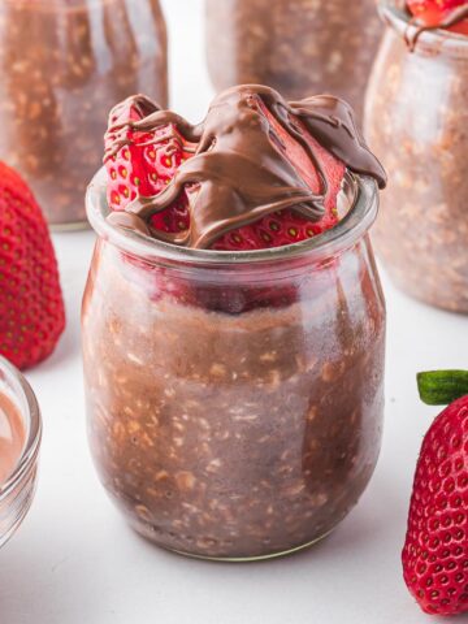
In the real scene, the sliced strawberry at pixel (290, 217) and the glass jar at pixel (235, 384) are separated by 40 millimetres, point to point.
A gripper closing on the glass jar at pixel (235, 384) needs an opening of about 71 millimetres.
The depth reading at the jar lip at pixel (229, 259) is 405 millimetres.
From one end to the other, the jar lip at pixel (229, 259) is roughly 60 millimetres.
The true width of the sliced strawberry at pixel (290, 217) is 27 millimetres.
